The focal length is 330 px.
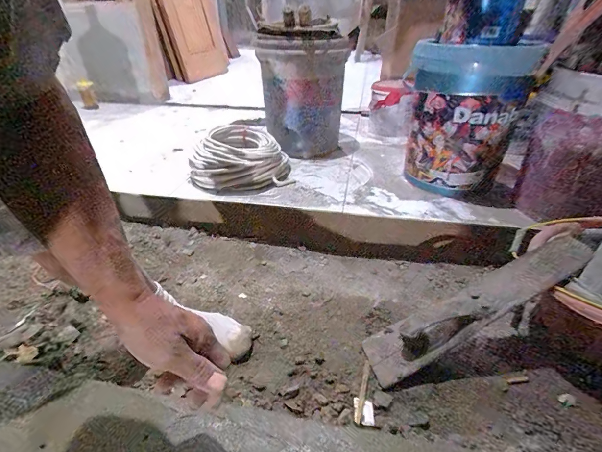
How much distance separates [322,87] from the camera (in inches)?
45.57

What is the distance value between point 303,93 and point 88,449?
1084mm

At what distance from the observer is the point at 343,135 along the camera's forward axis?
5.026ft

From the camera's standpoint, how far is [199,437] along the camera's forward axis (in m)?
0.44

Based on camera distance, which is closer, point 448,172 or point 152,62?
point 448,172

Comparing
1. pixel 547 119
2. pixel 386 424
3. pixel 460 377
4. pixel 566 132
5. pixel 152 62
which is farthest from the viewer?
pixel 152 62

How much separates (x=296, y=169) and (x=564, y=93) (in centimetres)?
71.5

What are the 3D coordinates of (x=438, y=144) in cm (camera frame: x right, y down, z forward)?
(38.6, -22.7, 91.9)

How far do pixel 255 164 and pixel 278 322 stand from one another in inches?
18.04

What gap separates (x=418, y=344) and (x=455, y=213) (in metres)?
0.41

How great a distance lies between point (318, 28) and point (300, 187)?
493 millimetres

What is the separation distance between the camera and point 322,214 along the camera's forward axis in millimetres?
916

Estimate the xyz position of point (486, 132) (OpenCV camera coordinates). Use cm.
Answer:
(47.4, -23.9, 83.7)

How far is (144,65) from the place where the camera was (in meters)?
1.90

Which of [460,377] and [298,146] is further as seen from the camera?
[298,146]

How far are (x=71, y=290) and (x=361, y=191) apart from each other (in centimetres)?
80.2

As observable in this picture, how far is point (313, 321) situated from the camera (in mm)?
747

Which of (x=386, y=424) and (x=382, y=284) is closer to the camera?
(x=386, y=424)

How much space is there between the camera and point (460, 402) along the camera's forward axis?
22.87 inches

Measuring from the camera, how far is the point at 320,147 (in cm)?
125.4

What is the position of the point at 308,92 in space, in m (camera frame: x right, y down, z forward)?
(0.026, -0.469, 1.153)

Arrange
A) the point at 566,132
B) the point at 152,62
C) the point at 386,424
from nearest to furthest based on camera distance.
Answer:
1. the point at 386,424
2. the point at 566,132
3. the point at 152,62

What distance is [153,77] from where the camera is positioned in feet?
6.34
